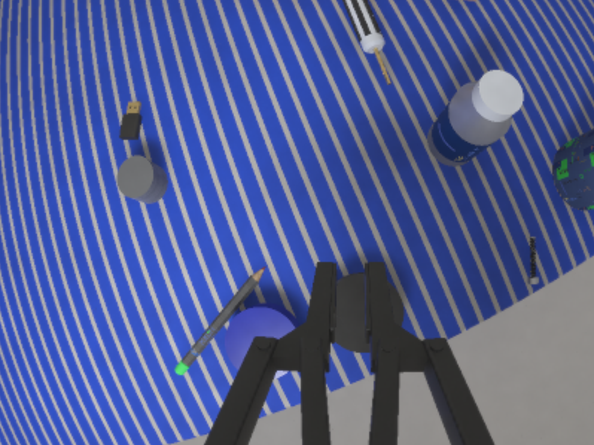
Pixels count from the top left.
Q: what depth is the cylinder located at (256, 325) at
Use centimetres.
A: 27.8 cm.
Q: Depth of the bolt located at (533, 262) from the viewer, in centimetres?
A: 28.6 cm.
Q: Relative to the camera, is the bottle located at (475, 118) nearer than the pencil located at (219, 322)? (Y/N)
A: Y.
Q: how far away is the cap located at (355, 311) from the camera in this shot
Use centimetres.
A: 27.6 cm.
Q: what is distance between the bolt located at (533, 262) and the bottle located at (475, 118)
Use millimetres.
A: 145 mm.
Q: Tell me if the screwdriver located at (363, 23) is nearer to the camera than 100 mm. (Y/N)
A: N.
